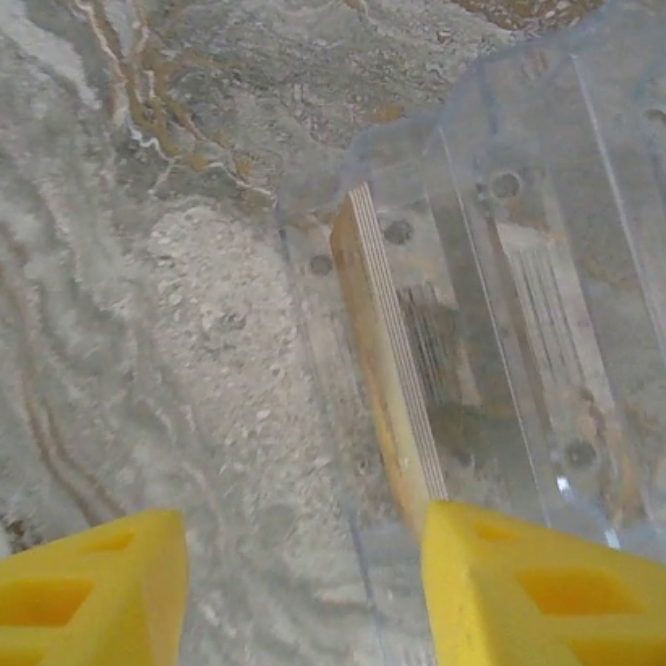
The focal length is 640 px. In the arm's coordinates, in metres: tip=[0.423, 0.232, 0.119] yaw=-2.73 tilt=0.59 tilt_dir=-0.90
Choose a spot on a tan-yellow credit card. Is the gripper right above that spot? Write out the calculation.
Tan-yellow credit card: at (386, 360)
Spot straight below the gripper: (358, 454)
Error right in the picture ≈ 0.010 m
Error up in the picture ≈ 0.027 m
Picture right, in the arm's axes = (cos(yaw), sin(yaw)) = (cos(-2.73), sin(-2.73)) = (-0.916, -0.400)
Picture up, in the arm's axes = (-sin(yaw), cos(yaw)) = (0.400, -0.916)
Move = error right × picture right + error up × picture up = 0.010 × (-0.916, -0.400) + 0.027 × (0.400, -0.916) = (0.002, -0.029) m
Goal = tip + move = (0.423, 0.232) + (0.002, -0.029) = (0.425, 0.203) m
Distance to move = √(0.002² + (-0.029)²) = 0.029 m
Lined up (within 0.02 m)? 0.029 ≥ 0.02, so no
